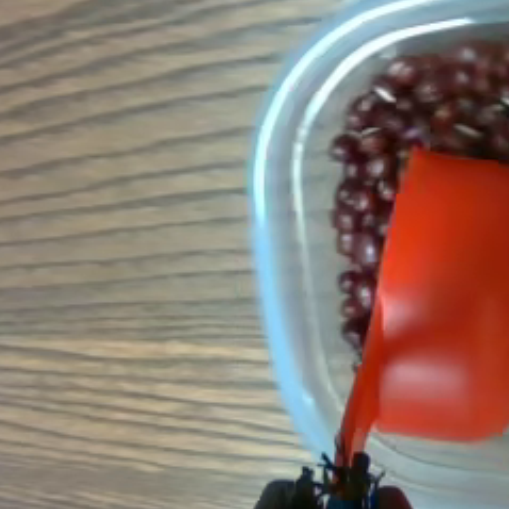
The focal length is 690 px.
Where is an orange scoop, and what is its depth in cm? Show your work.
Pixel: (444, 369)
Edge pixels: (426, 438), (493, 162)
Size in pixels = √((493 − 426)² + (438 − 162)²) = 284 px
Real size ≈ 6.2 cm
Distance = focal length × real size / size in pixels = 690 × 6.2 / 284 = 15.1 cm
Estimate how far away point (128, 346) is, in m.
0.249
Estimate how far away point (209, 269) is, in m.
0.231
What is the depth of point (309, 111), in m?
0.205
